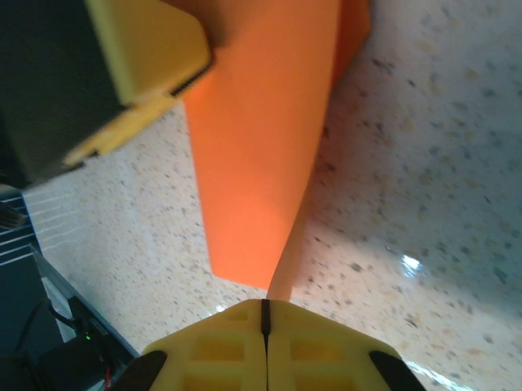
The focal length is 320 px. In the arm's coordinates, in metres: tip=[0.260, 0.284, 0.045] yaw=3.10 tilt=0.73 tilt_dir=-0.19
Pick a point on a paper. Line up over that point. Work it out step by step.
Paper: at (261, 147)
Going straight down, the gripper lands at: (333, 264)
Gap right in the image ≈ -0.028 m
Gap up in the image ≈ 0.042 m
Image right, in the arm's axes = (cos(yaw), sin(yaw)) = (cos(3.10), sin(3.10)) = (-0.999, 0.042)
Image up, in the arm's axes = (-sin(yaw), cos(yaw)) = (-0.042, -0.999)
Move = gap right * image right + gap up * image up = -0.028 * (-0.999, 0.042) + 0.042 * (-0.042, -0.999) = (0.026, -0.043) m
New position = tip + move = (0.260, 0.284) + (0.026, -0.043) = (0.286, 0.241) m
Length of the move = sqrt(0.026^2 + (-0.043)^2) = 0.050 m
Already lined up (within 0.02 m)? 0.050 >= 0.02, so no
